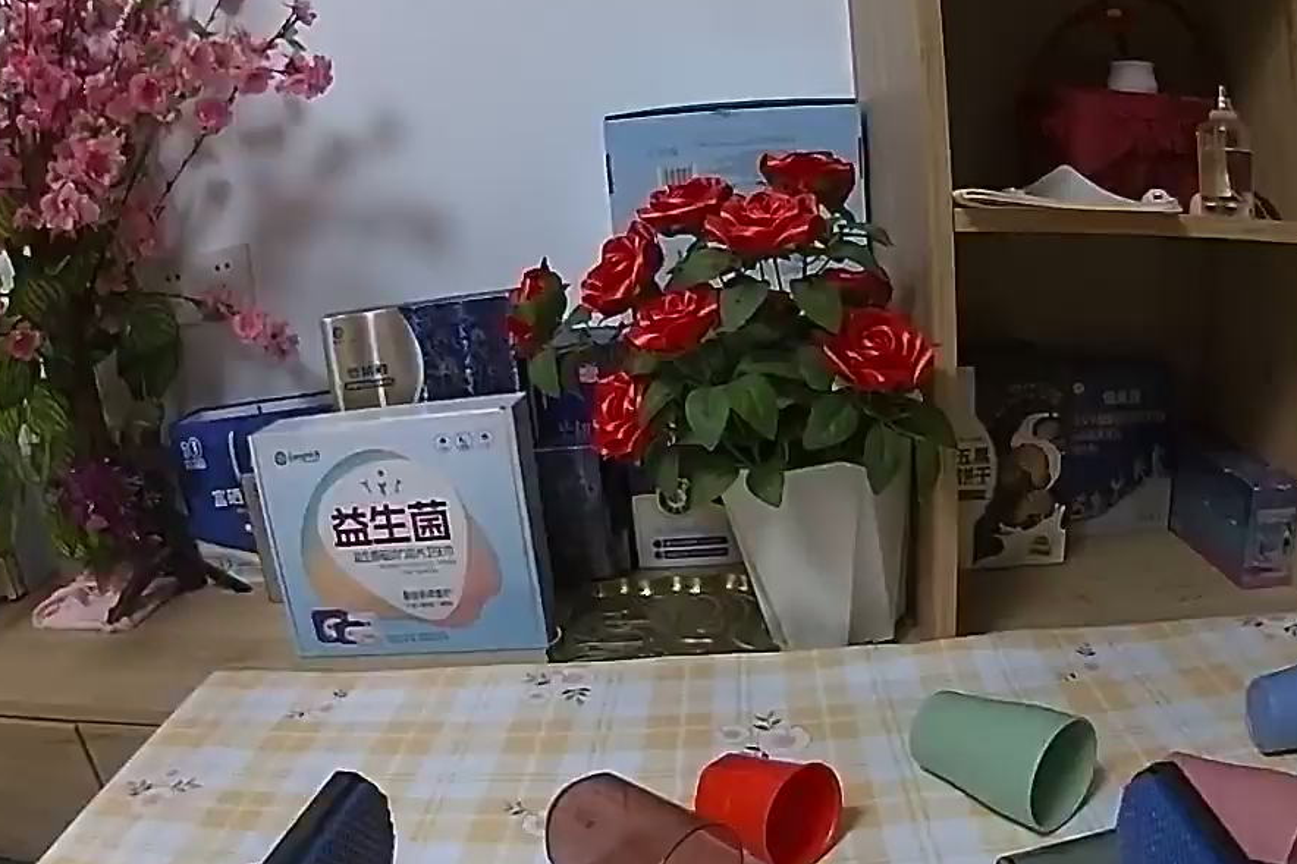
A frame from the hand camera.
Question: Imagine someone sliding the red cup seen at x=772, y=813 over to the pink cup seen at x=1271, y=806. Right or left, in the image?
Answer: right

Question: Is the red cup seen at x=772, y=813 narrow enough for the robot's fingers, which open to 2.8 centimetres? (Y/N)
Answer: N

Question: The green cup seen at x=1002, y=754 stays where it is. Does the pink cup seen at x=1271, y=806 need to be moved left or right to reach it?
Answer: left

